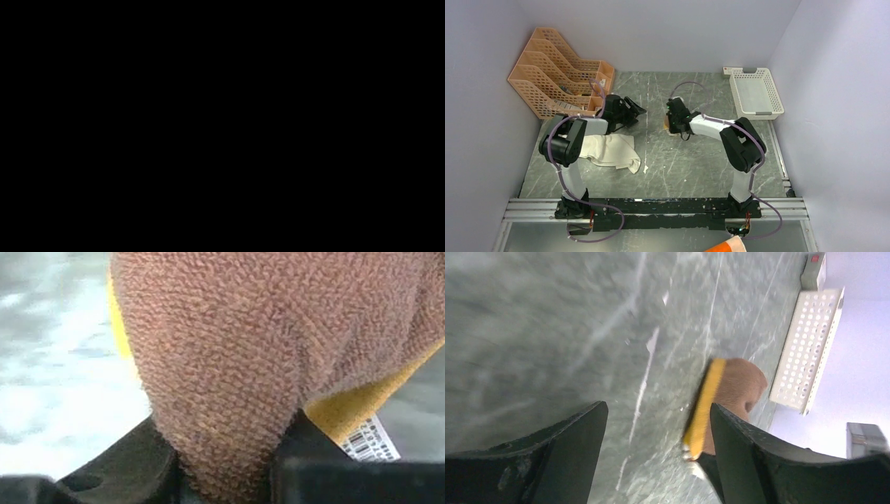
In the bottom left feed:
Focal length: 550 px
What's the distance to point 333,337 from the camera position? 8.8 cm.
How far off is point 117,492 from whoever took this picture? 7.2 cm.
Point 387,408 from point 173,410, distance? 8.7 cm.
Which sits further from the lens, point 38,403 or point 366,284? Point 38,403.
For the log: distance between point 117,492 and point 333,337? 4.1 cm.
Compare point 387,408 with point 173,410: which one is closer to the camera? Point 173,410.
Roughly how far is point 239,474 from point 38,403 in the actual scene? 10.8 cm.
